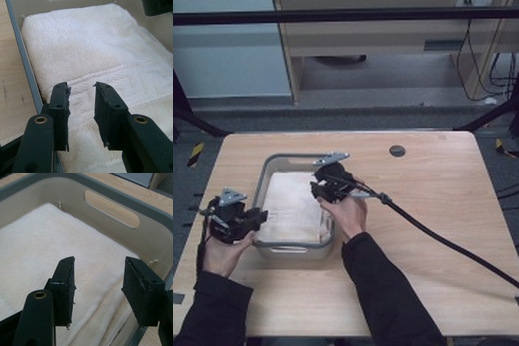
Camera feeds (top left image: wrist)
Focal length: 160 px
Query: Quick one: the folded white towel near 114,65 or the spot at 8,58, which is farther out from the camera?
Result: The spot at 8,58
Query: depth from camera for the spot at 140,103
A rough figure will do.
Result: About 158 millimetres
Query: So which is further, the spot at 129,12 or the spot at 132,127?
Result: The spot at 129,12
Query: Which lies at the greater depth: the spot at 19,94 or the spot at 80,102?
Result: The spot at 19,94
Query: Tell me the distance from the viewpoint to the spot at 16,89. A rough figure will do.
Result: About 202 millimetres
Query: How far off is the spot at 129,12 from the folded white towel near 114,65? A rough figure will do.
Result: About 130 millimetres
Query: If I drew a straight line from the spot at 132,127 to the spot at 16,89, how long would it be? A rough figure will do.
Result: About 178 millimetres
